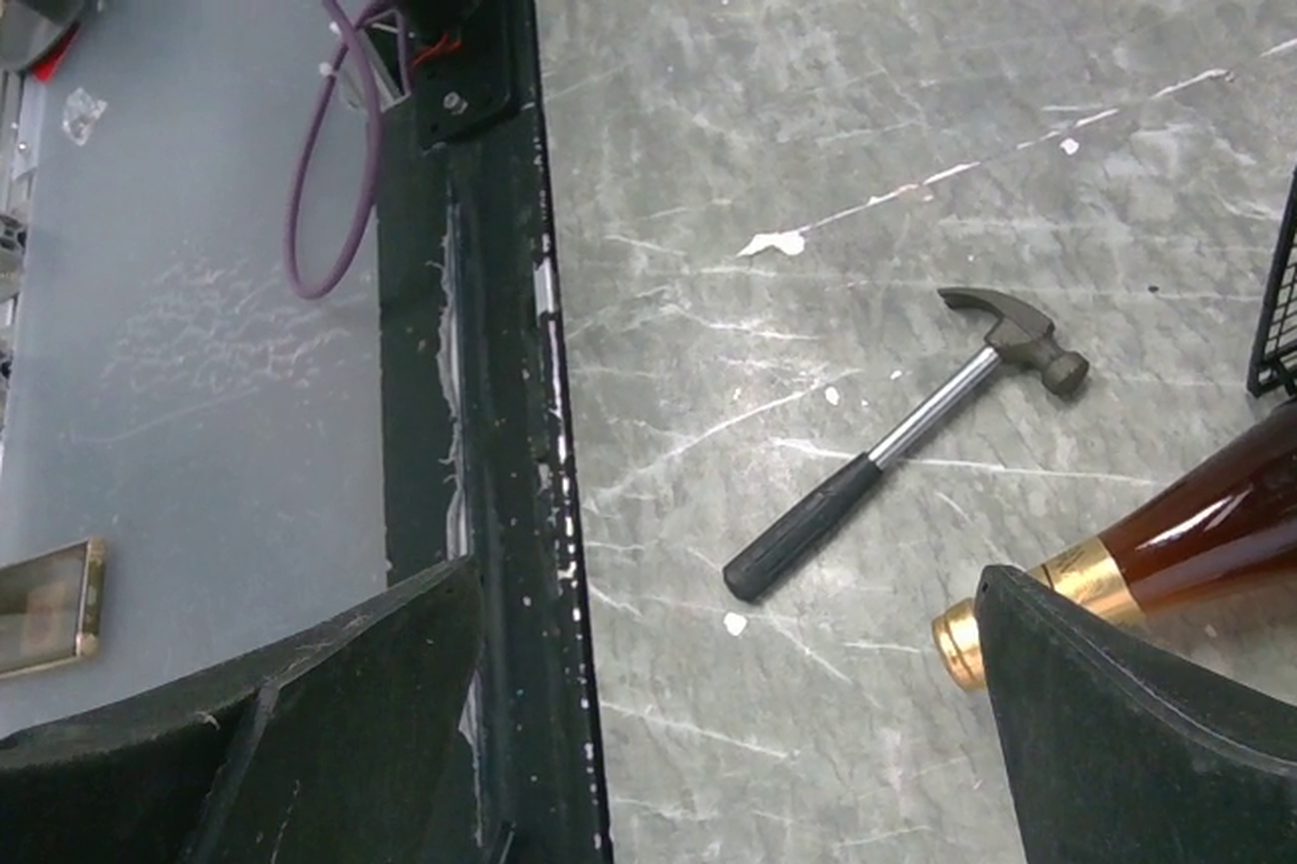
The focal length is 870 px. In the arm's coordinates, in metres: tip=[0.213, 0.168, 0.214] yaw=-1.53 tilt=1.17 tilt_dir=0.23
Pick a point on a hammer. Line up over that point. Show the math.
Hammer: pixel (1021, 345)
Spot straight below the gripper: (932, 647)
Gap right in the image ≈ 0.033 m
Gap up in the image ≈ 0.116 m
Image right, in the arm's axes = (cos(yaw), sin(yaw)) = (cos(-1.53), sin(-1.53)) = (0.041, -0.999)
Image up, in the arm's axes = (-sin(yaw), cos(yaw)) = (0.999, 0.041)
Move = gap right · image right + gap up · image up = 0.033 · (0.041, -0.999) + 0.116 · (0.999, 0.041) = (0.117, -0.028) m
Goal = tip + move = (0.213, 0.168) + (0.117, -0.028) = (0.330, 0.140) m
Distance to move = √(0.117² + (-0.028)²) = 0.120 m
Lined up before the move (within 0.02 m)? 0.120 ≥ 0.02, so no
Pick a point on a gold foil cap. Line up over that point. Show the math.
Gold foil cap: pixel (1081, 572)
Spot straight below the gripper: (932, 647)
Gap right in the image ≈ 0.049 m
Gap up in the image ≈ 0.022 m
Image right, in the arm's axes = (cos(yaw), sin(yaw)) = (cos(-1.53), sin(-1.53)) = (0.041, -0.999)
Image up, in the arm's axes = (-sin(yaw), cos(yaw)) = (0.999, 0.041)
Move = gap right · image right + gap up · image up = 0.049 · (0.041, -0.999) + 0.022 · (0.999, 0.041) = (0.024, -0.048) m
Goal = tip + move = (0.213, 0.168) + (0.024, -0.048) = (0.237, 0.120) m
Distance to move = √(0.024² + (-0.048)²) = 0.054 m
Lined up before the move (within 0.02 m)? 0.054 ≥ 0.02, so no
